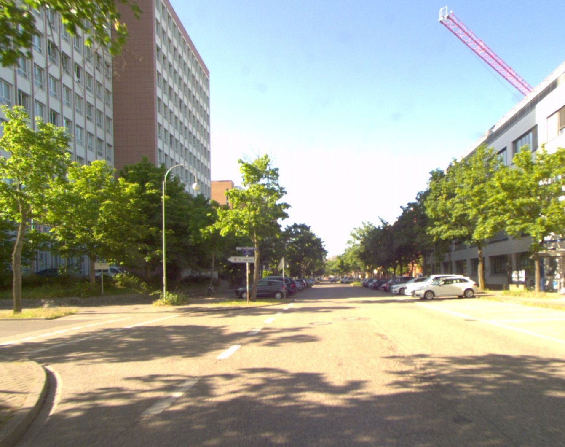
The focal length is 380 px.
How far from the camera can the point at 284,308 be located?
20704 mm

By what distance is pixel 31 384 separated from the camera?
20.8ft

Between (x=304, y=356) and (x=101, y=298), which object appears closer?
(x=304, y=356)

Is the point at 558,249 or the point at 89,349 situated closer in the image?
the point at 89,349

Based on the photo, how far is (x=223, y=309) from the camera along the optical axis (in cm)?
2054

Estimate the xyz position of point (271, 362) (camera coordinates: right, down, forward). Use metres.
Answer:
(-0.19, 2.75, 7.35)

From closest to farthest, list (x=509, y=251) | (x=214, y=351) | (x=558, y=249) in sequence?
1. (x=214, y=351)
2. (x=558, y=249)
3. (x=509, y=251)

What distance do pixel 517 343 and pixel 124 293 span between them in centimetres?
2408

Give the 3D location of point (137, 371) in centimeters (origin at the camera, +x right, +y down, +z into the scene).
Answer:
(-268, 278, 718)

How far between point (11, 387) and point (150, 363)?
2.30 m

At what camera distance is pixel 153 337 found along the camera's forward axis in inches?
458

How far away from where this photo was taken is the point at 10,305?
77.4 feet

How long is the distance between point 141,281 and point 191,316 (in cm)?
1357

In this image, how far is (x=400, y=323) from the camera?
1241cm

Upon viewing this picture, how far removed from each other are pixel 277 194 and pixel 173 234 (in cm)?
986

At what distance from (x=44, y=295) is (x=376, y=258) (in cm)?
4421

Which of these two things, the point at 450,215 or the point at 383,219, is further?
the point at 383,219

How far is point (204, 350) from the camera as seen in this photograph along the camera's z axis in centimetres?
910

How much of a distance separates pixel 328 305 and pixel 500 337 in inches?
533

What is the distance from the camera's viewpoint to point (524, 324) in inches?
455

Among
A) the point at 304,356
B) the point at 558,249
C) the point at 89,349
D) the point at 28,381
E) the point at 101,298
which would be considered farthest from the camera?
the point at 558,249

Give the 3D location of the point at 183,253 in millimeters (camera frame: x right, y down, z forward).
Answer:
(-7582, 2483, 31031)

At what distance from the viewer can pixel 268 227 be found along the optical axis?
75.9 feet
